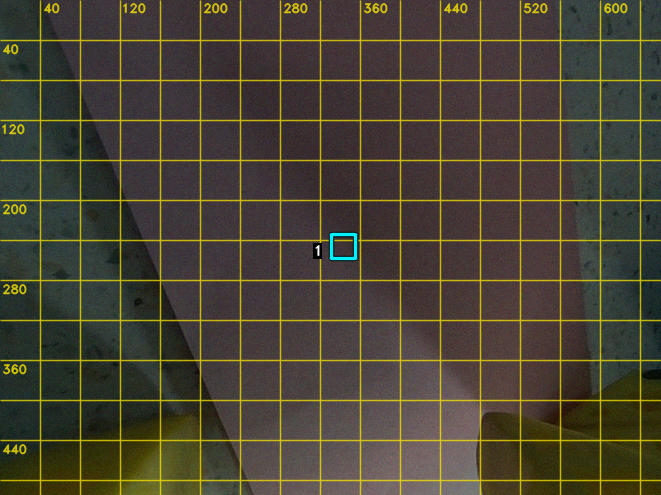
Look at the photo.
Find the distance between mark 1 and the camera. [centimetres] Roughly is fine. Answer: 10 cm
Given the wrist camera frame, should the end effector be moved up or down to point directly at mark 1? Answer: Up
